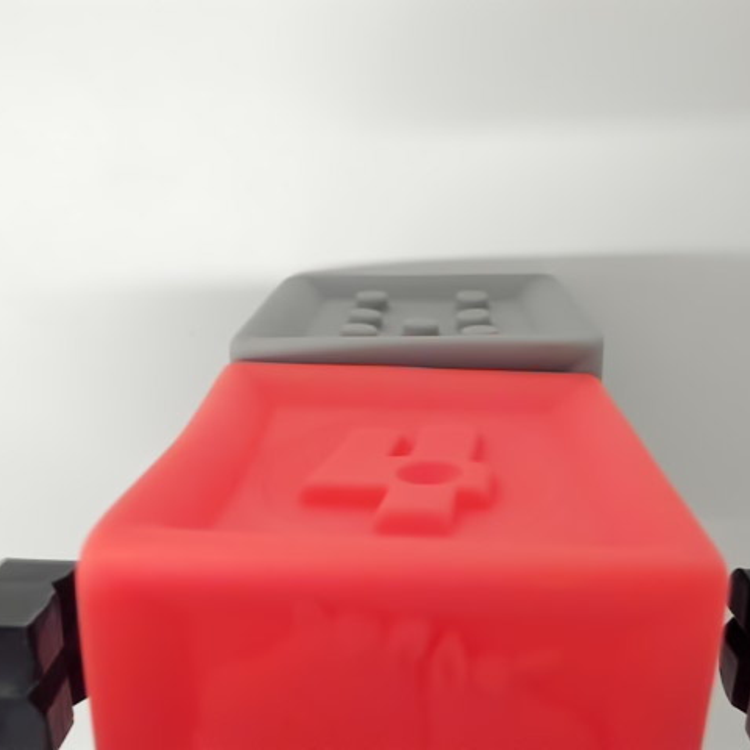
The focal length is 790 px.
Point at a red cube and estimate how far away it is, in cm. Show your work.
Position in the image: (371, 558)
Edge pixels: (82, 556), (719, 556)
Apparent size = 719 - 82 = 637 px
True size ≈ 5.4 cm
Distance = focal length · true size / apparent size = 790 · 5.4 / 637 = 6.7 cm
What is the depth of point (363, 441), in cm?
9.0
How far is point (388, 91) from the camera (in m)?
0.150
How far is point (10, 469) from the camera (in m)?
0.173
